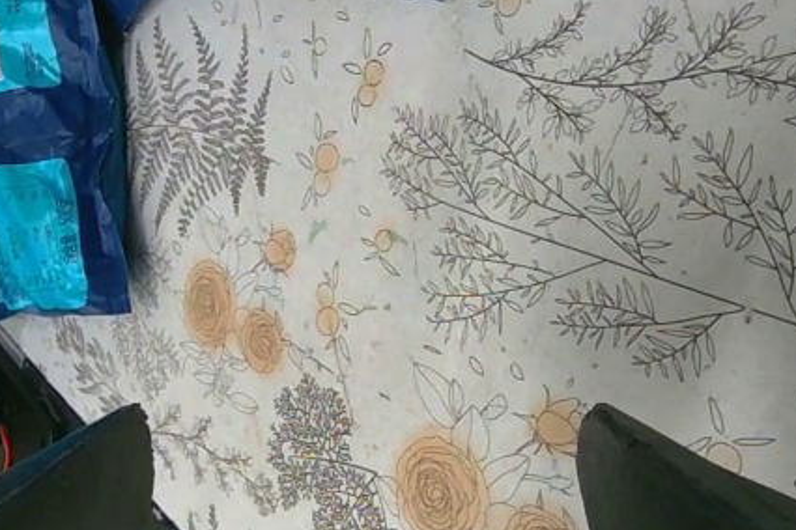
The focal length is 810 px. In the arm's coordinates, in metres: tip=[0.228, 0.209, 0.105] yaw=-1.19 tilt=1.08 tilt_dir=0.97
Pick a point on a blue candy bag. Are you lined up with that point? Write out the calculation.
Blue candy bag: pixel (27, 75)
Where the gripper would land, going straight down: (634, 372)
Error right in the picture ≈ -0.291 m
Error up in the picture ≈ 0.124 m
Picture right, in the arm's axes = (cos(yaw), sin(yaw)) = (cos(-1.19), sin(-1.19)) = (0.372, -0.928)
Picture up, in the arm's axes = (-sin(yaw), cos(yaw)) = (0.928, 0.372)
Move = error right · picture right + error up · picture up = -0.291 · (0.372, -0.928) + 0.124 · (0.928, 0.372) = (0.007, 0.316) m
New position = tip + move = (0.228, 0.209) + (0.007, 0.316) = (0.235, 0.525) m
Distance to move = √(0.007² + 0.316²) = 0.316 m
Lined up (within 0.02 m)? 0.316 ≥ 0.02, so no
